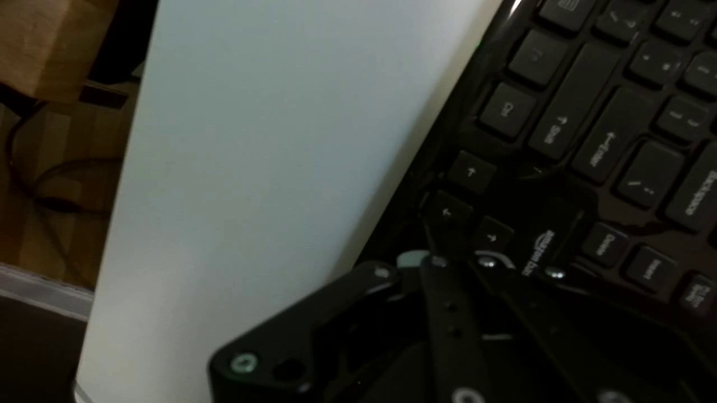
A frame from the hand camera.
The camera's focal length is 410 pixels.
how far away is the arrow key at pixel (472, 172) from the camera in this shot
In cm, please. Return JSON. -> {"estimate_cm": 17.0}
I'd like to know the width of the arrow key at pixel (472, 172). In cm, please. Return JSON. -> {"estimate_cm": 1.7}
